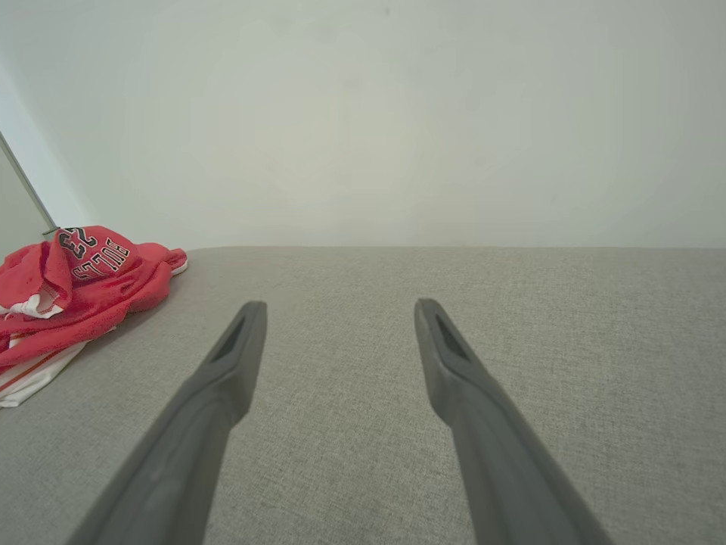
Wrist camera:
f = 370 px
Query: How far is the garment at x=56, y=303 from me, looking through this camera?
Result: Maybe 325 millimeters.
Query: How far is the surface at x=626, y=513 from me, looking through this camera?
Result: Maybe 136 millimeters.
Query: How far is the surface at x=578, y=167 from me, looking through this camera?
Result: Maybe 446 millimeters.
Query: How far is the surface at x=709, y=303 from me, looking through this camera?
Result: Maybe 227 millimeters.
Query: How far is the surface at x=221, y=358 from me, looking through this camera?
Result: Maybe 86 millimeters.
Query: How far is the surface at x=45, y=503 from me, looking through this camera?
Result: Maybe 205 millimeters.
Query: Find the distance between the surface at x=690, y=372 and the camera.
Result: Around 185 millimeters.
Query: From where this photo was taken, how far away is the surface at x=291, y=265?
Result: 426 millimeters.
